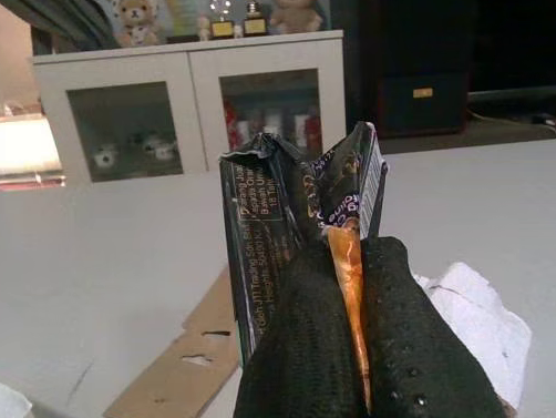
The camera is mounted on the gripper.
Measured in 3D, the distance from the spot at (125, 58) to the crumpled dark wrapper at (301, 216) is 1052 millimetres.
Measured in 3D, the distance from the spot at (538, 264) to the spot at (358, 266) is 299 millimetres.
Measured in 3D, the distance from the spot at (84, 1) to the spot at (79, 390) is 1314 millimetres.
